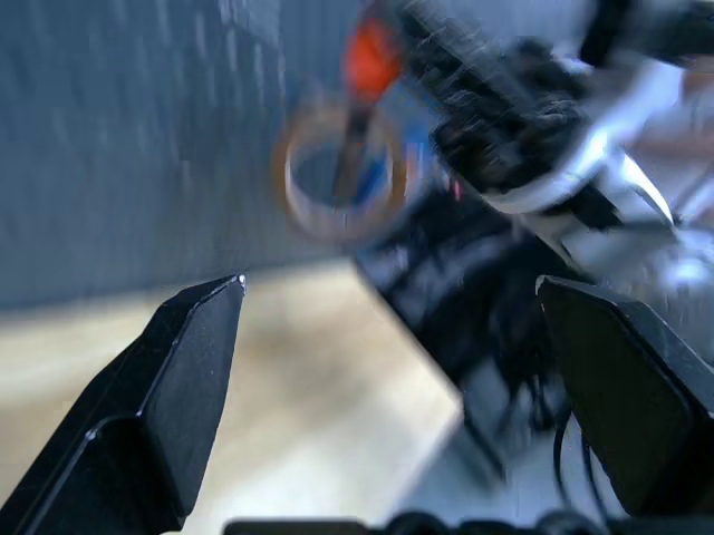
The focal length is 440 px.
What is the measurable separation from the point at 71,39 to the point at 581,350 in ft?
0.82

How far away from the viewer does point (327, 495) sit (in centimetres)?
35.5

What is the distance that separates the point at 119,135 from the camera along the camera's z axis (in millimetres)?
261

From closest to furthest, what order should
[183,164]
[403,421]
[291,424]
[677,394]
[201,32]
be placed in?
[677,394] → [201,32] → [183,164] → [291,424] → [403,421]

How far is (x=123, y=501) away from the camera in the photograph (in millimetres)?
61

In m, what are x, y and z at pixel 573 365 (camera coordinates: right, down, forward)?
(0.046, 0.021, 0.093)

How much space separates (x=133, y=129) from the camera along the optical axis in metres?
0.27

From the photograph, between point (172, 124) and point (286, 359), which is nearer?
point (172, 124)

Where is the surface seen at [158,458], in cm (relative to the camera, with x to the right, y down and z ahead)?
(-2.9, 2.8, 6.4)

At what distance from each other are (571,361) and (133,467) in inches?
3.36

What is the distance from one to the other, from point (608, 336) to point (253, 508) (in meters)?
0.30

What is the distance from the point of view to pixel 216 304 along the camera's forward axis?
0.09 metres

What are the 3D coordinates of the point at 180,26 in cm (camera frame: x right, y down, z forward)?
(-9.6, -13.2, 23.7)

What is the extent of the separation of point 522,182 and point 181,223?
27.4 centimetres

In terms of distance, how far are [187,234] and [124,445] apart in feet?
1.11

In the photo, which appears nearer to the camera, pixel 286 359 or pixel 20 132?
pixel 20 132

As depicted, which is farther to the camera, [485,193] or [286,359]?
[286,359]

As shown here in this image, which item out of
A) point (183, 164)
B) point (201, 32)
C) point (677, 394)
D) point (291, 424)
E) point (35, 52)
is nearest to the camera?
point (677, 394)

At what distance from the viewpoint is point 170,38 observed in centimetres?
23.8

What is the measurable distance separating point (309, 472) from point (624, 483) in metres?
0.33

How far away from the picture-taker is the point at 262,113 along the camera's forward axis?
329mm

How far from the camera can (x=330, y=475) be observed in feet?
1.22

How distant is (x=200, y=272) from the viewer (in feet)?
1.41
